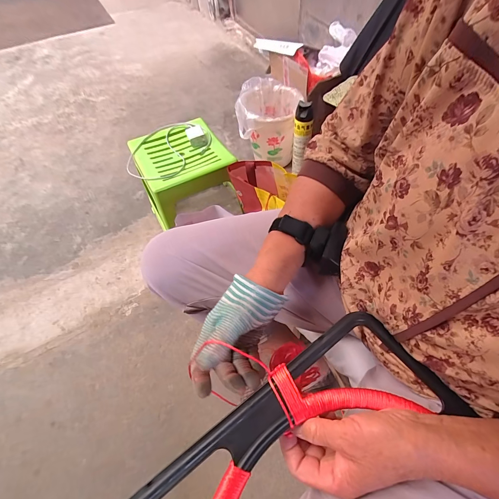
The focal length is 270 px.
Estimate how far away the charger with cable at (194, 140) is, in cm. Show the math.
Edge pixels: (126, 170), (210, 135)
Physical size ≈ 27.1 cm
Size in the image = √((210 - 126)² + (170 - 135)²) = 91 px
Depth = focal length · physical size / size in the image = 270 · 27.1 / 91 = 80.4 cm
